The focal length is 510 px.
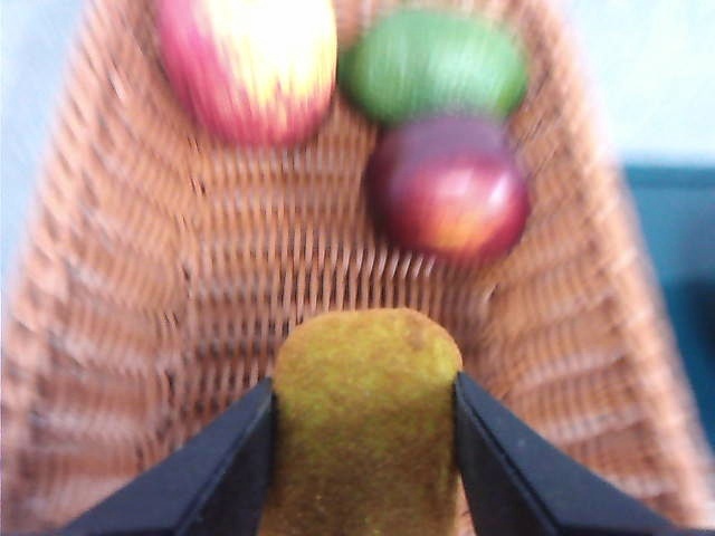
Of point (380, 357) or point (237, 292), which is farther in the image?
point (237, 292)

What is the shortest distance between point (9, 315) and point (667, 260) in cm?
26.4

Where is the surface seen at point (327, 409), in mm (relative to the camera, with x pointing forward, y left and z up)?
(102, 8, -28)

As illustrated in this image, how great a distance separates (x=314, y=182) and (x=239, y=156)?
36 mm

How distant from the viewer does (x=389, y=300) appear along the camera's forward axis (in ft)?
0.70

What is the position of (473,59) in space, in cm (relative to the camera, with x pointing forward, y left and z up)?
(20.1, -4.2, 8.2)

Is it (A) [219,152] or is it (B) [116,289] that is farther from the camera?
(A) [219,152]

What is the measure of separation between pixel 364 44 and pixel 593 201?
4.42 inches

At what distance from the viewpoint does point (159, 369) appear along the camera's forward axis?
0.19 meters

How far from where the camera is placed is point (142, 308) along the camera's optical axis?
0.18 meters

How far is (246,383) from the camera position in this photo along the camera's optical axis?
0.19m

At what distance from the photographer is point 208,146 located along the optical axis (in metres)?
0.23

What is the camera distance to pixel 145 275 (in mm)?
187

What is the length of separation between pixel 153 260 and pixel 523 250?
5.70 inches

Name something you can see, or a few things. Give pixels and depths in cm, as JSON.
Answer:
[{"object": "streaked apple", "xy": [249, 61], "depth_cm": 18.2}, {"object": "dark red fruit", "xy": [449, 187], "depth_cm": 17.5}, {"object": "golden oval fruit", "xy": [366, 419], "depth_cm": 10.2}, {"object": "green fruit", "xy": [435, 61], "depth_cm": 20.1}]

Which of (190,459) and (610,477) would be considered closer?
(190,459)

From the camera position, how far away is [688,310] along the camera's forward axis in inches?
9.20

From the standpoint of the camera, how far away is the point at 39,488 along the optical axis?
0.13 meters
